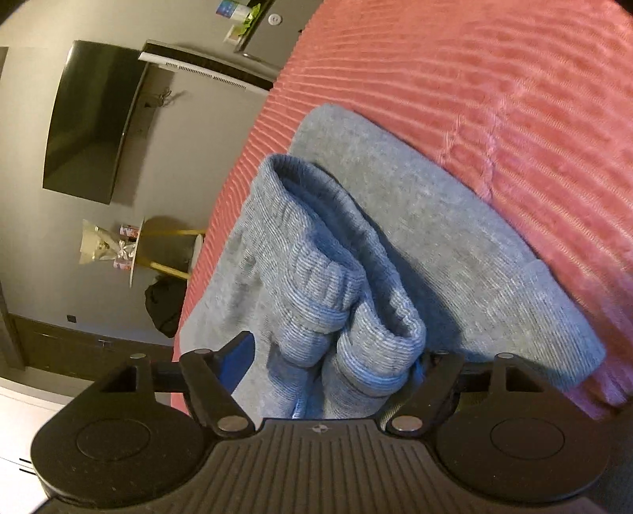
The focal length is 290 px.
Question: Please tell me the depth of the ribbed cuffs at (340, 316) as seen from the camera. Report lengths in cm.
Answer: Depth: 11.6cm.

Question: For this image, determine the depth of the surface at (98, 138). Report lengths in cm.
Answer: Close to 122.3cm.

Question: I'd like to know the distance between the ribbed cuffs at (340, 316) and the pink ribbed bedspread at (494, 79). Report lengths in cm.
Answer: 17.0cm

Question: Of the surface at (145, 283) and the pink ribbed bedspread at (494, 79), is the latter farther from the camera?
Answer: no

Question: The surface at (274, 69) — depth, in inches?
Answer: Depth: 47.3in.

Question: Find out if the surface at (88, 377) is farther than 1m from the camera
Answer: yes

